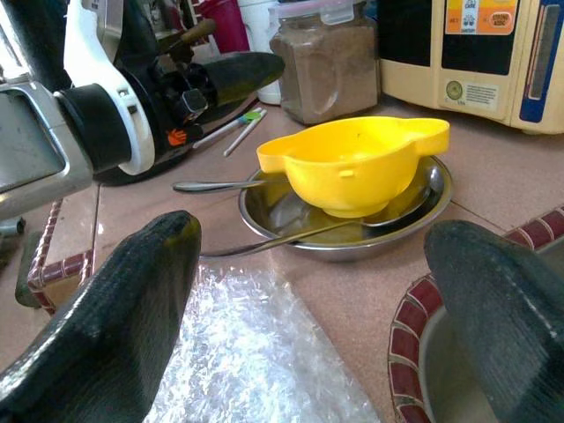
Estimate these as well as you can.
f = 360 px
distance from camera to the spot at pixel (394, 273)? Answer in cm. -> Its depth is about 22.4 cm.
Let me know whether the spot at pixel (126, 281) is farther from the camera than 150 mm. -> no
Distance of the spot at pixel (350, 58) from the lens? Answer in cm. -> 40.2 cm from the camera.
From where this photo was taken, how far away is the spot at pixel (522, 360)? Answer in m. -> Roughly 0.062 m from the viewpoint.
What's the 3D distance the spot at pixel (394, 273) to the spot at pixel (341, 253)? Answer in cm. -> I get 3.7 cm.
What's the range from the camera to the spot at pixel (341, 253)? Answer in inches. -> Around 8.6 in.
